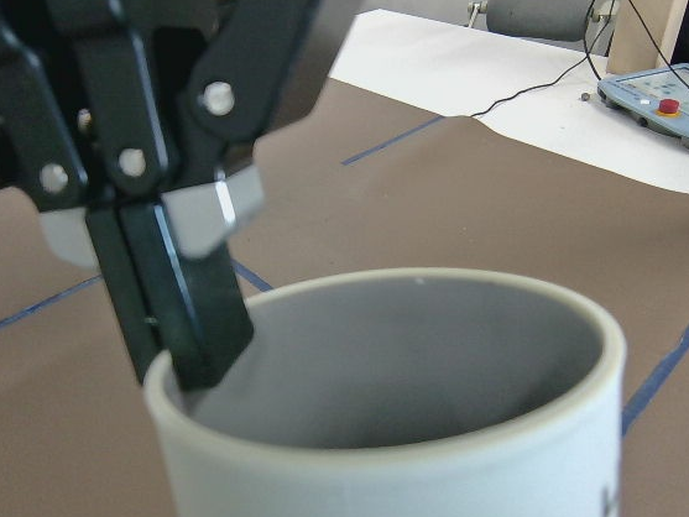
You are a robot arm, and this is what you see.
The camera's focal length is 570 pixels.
- What is the direct line distance between the surface at column 568, row 198 and the surface at column 132, row 450? Tell me briefly.
- Around 48.2 cm, point to point.
- I need the depth offset of the surface at column 568, row 198 relative to the surface at column 41, row 285, please. Answer in a sentence.
- It's 9.4 cm deeper.
- Is the surface at column 132, row 450 more in the foreground than the surface at column 659, row 261?
- Yes
- I'd like the distance from the camera to the surface at column 646, row 450. Tell me briefly.
- Approximately 36.6 cm.
- Estimate the distance between the camera and the surface at column 406, row 427. Tell me briefly.
- Somewhere near 15.1 cm.
